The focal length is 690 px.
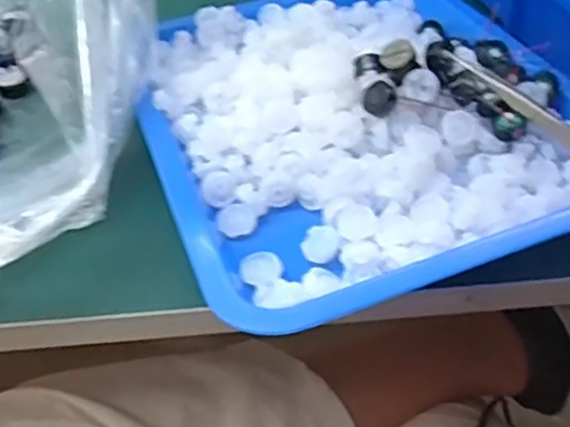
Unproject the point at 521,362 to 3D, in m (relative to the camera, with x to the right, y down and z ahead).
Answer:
(0.198, 0.125, 0.557)

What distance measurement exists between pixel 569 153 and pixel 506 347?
228 millimetres

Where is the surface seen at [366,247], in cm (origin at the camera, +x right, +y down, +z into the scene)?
(4.3, 1.8, 35.5)

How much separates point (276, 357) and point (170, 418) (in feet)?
0.29

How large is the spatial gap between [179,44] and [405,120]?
0.20m

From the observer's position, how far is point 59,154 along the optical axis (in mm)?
437

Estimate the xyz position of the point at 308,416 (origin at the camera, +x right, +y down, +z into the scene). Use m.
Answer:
(0.018, 0.150, 0.506)

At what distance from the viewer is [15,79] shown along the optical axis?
1.731 ft

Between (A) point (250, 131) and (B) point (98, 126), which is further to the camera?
(A) point (250, 131)

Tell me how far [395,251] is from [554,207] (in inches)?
3.53

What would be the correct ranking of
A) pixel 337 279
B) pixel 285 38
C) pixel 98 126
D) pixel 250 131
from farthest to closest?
pixel 285 38
pixel 250 131
pixel 98 126
pixel 337 279

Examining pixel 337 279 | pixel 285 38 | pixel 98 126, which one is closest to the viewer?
pixel 337 279

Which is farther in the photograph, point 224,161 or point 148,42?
point 148,42

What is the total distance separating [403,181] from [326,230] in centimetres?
5.1

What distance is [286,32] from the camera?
0.48 m

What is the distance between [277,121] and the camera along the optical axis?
431 millimetres

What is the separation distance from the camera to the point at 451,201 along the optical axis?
14.41 inches

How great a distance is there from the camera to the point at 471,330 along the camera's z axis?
0.56m

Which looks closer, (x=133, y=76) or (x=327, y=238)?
(x=327, y=238)

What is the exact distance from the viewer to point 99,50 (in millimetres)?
410

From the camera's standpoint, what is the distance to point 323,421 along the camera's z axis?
510 millimetres

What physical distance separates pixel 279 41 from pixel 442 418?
0.32 meters

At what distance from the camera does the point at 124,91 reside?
42.8 cm
